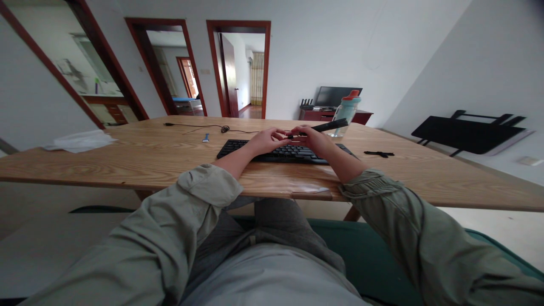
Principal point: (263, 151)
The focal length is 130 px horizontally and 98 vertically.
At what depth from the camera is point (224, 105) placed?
266.1 centimetres

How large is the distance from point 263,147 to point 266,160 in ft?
0.248

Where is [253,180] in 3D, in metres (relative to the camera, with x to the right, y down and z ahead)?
(-0.024, 0.091, 0.311)

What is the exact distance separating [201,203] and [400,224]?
30.7 centimetres

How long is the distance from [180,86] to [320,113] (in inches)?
240.33

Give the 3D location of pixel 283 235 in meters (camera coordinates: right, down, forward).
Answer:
(0.056, 0.307, 0.361)

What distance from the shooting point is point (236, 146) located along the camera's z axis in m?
0.433

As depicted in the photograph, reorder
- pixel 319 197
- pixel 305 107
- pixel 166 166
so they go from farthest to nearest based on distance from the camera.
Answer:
1. pixel 305 107
2. pixel 166 166
3. pixel 319 197

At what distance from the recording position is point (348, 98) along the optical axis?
504 millimetres

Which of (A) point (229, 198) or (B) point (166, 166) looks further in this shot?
(B) point (166, 166)

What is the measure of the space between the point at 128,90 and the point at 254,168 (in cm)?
291.1

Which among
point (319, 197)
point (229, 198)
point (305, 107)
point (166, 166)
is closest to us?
point (229, 198)

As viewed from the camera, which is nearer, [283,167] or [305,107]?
[283,167]

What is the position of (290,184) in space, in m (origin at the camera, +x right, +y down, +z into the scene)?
(0.062, 0.101, 0.303)

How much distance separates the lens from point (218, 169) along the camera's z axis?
236mm

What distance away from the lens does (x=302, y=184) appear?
30.2cm

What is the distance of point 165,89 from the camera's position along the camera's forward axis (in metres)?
2.459

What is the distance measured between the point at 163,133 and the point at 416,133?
10.429ft

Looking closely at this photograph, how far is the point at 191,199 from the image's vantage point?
0.203 m

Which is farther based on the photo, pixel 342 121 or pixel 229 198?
pixel 342 121

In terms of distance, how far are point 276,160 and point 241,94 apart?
5.235 meters

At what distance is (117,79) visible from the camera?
5.996ft

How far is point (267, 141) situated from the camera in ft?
1.083
